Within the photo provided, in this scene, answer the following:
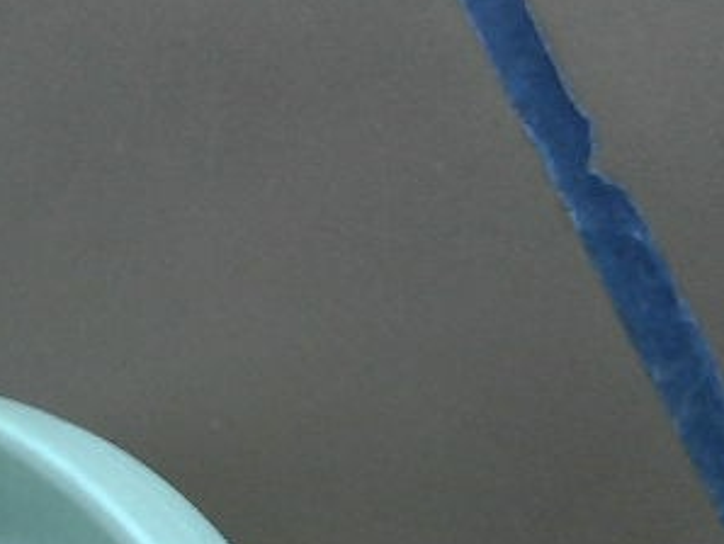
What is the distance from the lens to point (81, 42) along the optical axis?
20.1 centimetres

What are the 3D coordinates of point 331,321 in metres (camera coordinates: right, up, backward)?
(-0.005, -0.009, -0.192)

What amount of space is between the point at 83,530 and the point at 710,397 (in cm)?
10.2

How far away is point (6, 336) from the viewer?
0.20 metres

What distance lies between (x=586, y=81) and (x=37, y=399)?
0.11m

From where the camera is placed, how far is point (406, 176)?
191mm

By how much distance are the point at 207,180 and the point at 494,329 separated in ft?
0.18

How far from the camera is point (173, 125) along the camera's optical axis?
0.20m

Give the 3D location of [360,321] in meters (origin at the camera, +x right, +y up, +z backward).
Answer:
(0.000, -0.008, -0.192)

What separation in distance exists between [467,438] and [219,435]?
4.3 cm

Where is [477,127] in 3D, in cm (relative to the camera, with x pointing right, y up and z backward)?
(1.9, 2.4, -18.9)

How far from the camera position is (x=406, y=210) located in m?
0.19

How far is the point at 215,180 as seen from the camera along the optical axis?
0.20 meters

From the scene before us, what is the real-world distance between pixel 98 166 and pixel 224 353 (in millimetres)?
41

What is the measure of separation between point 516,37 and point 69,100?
8.0cm

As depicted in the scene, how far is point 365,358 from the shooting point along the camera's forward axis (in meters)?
0.19

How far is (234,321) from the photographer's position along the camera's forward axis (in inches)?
7.69

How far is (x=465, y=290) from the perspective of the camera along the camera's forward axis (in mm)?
189
